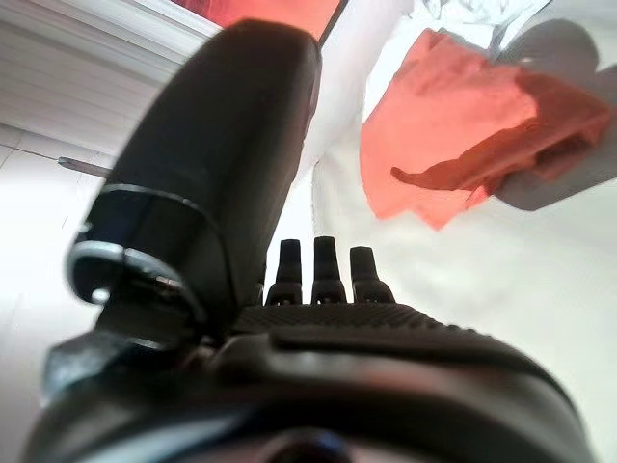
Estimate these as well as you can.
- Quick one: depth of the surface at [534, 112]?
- The depth is 0.231 metres.
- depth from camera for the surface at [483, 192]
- Somewhere near 0.277 metres.
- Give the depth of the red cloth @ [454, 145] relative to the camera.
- About 0.271 metres.
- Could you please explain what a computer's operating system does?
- It manages the computer's hardware and lets other programs run on it.
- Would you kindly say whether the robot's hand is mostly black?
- Yes, mostly black.
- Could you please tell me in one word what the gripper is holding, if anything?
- Nothing
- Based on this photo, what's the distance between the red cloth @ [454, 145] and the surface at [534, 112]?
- About 0.059 metres.
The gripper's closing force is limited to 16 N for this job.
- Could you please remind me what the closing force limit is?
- 16 N
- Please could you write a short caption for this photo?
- Robot hand near a crumpled cloth
